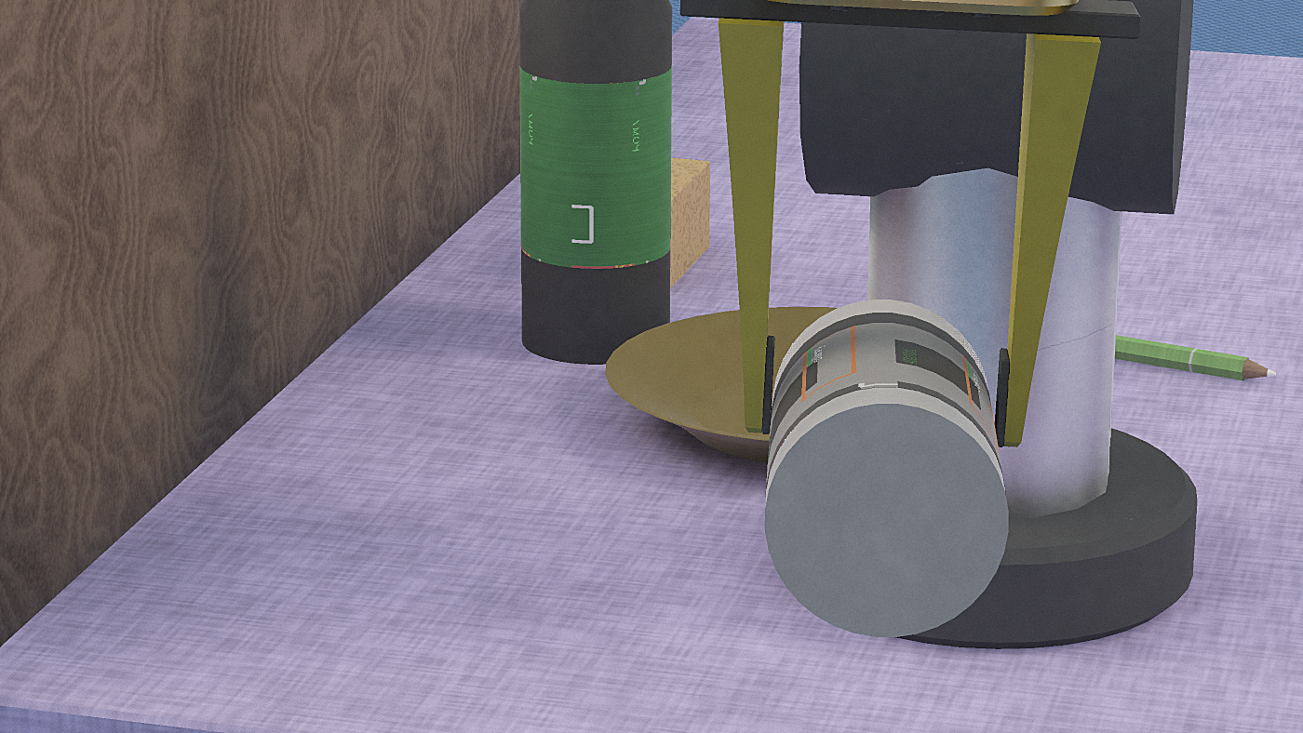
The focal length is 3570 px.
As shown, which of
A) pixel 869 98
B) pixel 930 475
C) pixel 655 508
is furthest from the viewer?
pixel 655 508

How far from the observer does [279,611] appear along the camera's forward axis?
1.181 m

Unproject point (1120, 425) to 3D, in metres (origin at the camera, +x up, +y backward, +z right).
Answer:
(-0.022, -1.355, 0.178)

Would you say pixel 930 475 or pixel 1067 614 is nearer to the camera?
pixel 930 475

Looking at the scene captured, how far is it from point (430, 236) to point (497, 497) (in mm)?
473

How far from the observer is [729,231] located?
1592 millimetres

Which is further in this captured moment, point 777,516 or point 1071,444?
point 1071,444

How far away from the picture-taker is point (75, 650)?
3.771 feet

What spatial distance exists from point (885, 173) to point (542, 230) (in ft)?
0.966

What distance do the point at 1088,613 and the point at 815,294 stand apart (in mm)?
377

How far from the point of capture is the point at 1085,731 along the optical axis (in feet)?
3.594

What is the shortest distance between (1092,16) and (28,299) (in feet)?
1.792

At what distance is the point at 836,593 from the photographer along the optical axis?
0.824 meters

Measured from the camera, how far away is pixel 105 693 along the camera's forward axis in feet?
3.668

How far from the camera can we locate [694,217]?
1537mm

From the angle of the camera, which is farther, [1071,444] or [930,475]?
[1071,444]

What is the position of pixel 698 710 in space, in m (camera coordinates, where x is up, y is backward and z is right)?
(-0.107, -1.109, 0.015)

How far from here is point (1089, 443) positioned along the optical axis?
117.4 centimetres

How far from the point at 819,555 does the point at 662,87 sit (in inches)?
23.47

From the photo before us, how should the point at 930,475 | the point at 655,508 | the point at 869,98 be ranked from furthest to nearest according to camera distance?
1. the point at 655,508
2. the point at 869,98
3. the point at 930,475

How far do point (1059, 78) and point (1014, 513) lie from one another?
0.338 metres

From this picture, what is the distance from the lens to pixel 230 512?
4.151ft

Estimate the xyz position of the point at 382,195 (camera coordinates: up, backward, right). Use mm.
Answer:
(79, -1660, -125)
